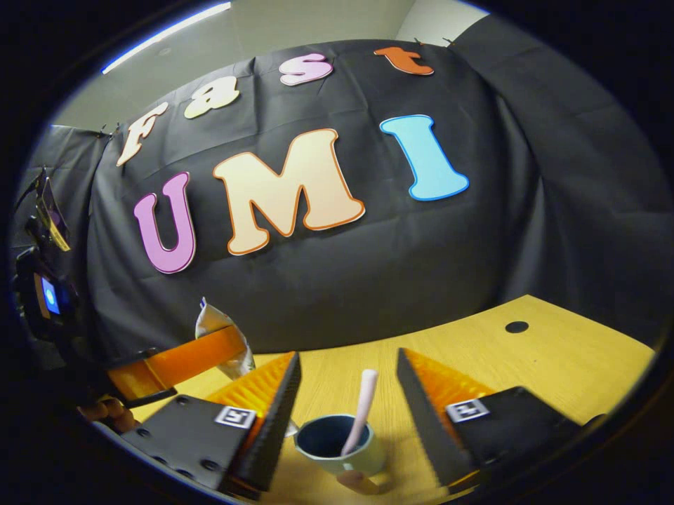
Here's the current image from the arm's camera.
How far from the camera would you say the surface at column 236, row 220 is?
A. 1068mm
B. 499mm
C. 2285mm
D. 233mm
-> B
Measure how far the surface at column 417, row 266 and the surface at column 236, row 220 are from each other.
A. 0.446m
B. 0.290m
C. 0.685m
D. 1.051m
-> A
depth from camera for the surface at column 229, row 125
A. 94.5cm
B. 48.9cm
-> B
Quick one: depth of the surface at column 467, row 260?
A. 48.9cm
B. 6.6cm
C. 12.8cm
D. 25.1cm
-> A
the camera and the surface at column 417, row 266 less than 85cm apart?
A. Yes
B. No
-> A
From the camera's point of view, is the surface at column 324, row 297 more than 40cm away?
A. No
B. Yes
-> B
